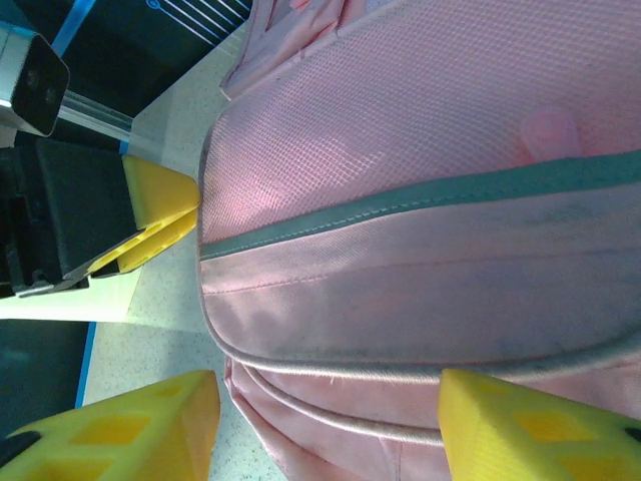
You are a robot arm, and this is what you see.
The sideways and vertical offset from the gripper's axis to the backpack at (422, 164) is 0.033m right and 0.037m up.
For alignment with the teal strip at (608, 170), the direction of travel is right.
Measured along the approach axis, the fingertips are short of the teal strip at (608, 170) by 0.030m.
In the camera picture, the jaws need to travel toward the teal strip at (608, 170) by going up.
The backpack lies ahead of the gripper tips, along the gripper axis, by 0.067m.
